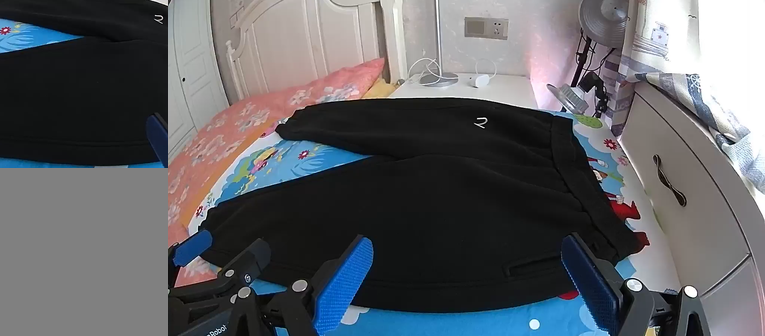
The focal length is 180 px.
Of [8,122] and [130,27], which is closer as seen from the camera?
[8,122]

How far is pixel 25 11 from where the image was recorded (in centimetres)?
47.6

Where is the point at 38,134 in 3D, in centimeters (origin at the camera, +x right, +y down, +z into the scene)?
(-6.3, 7.3, 25.1)

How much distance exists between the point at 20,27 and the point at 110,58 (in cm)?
25.5

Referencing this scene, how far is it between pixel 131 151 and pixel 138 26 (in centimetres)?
31.4

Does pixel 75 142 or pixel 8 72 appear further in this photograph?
pixel 8 72

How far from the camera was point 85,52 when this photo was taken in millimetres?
364

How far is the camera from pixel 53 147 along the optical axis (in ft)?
0.791

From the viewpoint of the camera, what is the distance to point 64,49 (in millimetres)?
369

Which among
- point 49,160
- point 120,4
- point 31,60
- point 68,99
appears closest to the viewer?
point 49,160

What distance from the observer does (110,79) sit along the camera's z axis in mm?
322

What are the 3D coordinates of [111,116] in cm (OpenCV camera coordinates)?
(4.3, 4.9, 27.8)

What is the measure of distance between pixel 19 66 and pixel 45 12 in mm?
226

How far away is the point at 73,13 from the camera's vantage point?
48.4 cm

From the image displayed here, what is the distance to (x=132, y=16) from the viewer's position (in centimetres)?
48.3

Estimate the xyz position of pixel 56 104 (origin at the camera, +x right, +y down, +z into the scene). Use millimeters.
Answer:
(-42, 33, 285)

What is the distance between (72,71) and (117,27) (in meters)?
0.161

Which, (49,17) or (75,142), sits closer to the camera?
(75,142)

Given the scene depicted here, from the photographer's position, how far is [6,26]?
0.448 m

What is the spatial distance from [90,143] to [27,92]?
133 mm

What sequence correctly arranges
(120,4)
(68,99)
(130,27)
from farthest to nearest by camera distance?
(120,4) → (130,27) → (68,99)

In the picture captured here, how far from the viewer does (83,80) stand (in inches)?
12.60

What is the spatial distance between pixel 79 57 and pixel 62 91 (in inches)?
3.40
